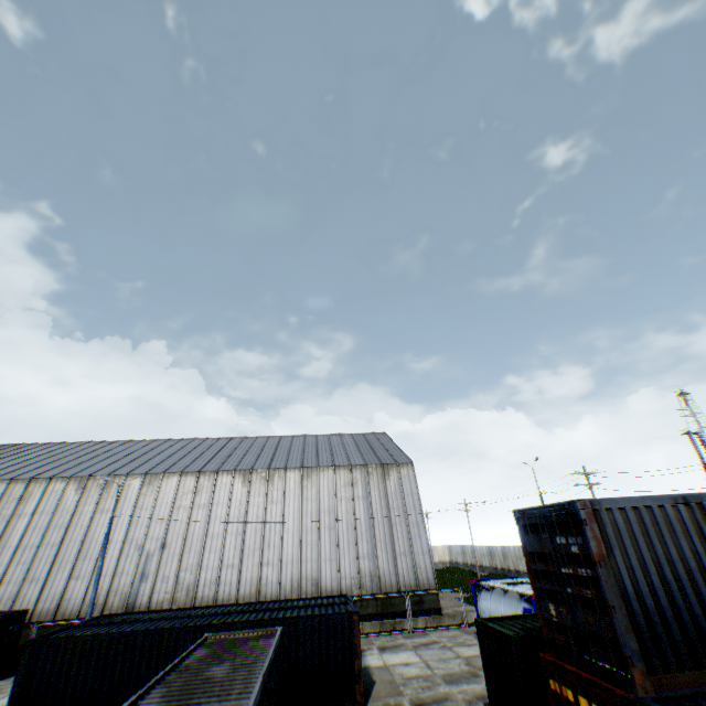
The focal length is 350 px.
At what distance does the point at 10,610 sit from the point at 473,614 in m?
29.2

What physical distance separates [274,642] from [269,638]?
124 centimetres

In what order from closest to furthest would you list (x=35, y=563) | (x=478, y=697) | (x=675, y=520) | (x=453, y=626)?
(x=675, y=520) < (x=478, y=697) < (x=453, y=626) < (x=35, y=563)

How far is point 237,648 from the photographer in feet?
34.1

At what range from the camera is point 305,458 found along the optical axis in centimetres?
3391

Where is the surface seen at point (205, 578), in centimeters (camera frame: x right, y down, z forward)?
(-1054, 1615, 2527)

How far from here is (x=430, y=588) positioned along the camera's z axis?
2578 cm

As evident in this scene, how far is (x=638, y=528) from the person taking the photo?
7.07m

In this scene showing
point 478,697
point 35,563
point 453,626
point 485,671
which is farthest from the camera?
point 35,563

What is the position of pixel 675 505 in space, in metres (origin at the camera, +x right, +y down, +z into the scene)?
(6.74, 3.19, 7.38)

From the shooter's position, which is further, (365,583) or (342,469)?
(342,469)

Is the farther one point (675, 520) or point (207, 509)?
point (207, 509)

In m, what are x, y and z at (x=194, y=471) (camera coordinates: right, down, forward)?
(-13.54, 10.14, 30.19)

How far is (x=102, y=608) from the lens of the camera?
23.6 meters

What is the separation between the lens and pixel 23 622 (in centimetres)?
2077

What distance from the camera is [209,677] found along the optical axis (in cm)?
821

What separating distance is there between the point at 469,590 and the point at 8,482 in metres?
43.4

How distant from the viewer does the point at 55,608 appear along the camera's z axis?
925 inches

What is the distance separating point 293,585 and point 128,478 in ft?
53.3

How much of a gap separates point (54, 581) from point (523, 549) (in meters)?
31.3

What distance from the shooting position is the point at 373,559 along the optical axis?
26906 millimetres

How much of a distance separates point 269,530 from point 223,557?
12.0 feet

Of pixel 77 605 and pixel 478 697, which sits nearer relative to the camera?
pixel 478 697
